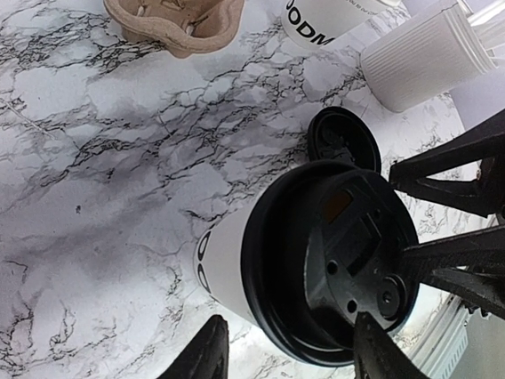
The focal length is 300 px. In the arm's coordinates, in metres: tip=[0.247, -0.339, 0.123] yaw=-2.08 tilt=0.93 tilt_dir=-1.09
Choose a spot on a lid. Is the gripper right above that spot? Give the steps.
Lid: at (340, 136)
Going straight down, the gripper lands at: (289, 327)
Offset right in the picture ≈ 0.147 m
Offset up in the picture ≈ 0.147 m
Picture right, in the arm's axes = (cos(yaw), sin(yaw)) = (cos(-2.08), sin(-2.08)) = (-0.487, -0.873)
Picture up, in the arm's axes = (-sin(yaw), cos(yaw)) = (0.873, -0.487)
Move = offset right × picture right + offset up × picture up = 0.147 × (-0.487, -0.873) + 0.147 × (0.873, -0.487) = (0.057, -0.200) m
Target = tip + move = (0.247, -0.339) + (0.057, -0.200) = (0.304, -0.539) m
Distance to move = √(0.057² + (-0.200)²) = 0.208 m
Lined up (within 0.02 m)? 0.208 ≥ 0.02, so no
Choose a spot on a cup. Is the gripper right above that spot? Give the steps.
Cup: at (435, 52)
Going straight down, the gripper lands at: (289, 327)
Offset right in the picture ≈ 0.215 m
Offset up in the picture ≈ 0.235 m
Picture right, in the arm's axes = (cos(yaw), sin(yaw)) = (cos(-2.08), sin(-2.08)) = (-0.487, -0.873)
Picture up, in the arm's axes = (-sin(yaw), cos(yaw)) = (0.873, -0.487)
Move = offset right × picture right + offset up × picture up = 0.215 × (-0.487, -0.873) + 0.235 × (0.873, -0.487) = (0.100, -0.302) m
Target = tip + move = (0.247, -0.339) + (0.100, -0.302) = (0.347, -0.641) m
Distance to move = √(0.100² + (-0.302)²) = 0.318 m
Lined up (within 0.02 m)? 0.318 ≥ 0.02, so no
